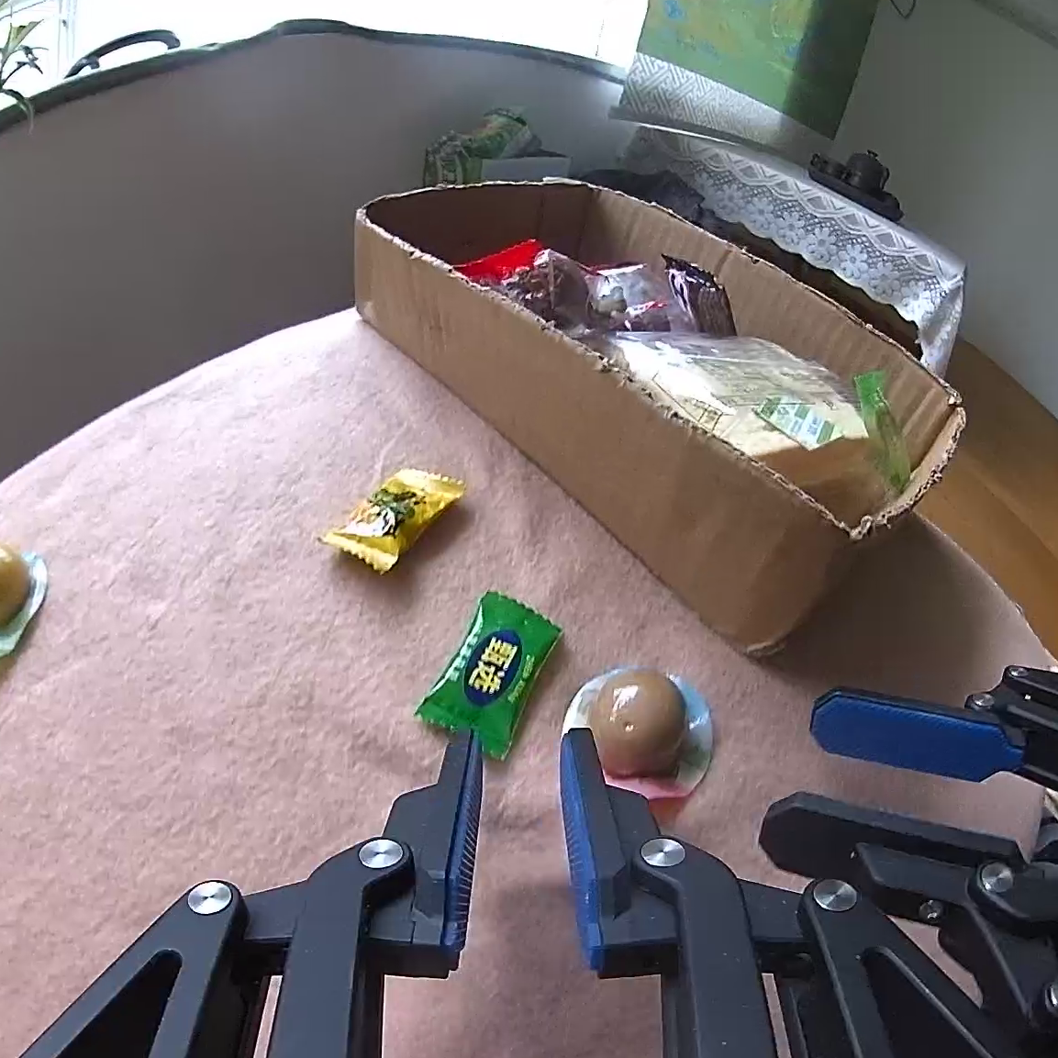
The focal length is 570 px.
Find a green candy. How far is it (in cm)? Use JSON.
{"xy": [491, 676], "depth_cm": 14.8}
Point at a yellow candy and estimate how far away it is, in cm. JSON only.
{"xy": [395, 520], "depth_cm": 16.6}
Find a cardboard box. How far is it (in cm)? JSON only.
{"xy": [624, 468], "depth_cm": 16.1}
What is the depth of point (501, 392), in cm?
18.9
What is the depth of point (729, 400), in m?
0.181
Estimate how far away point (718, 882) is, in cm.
7.1
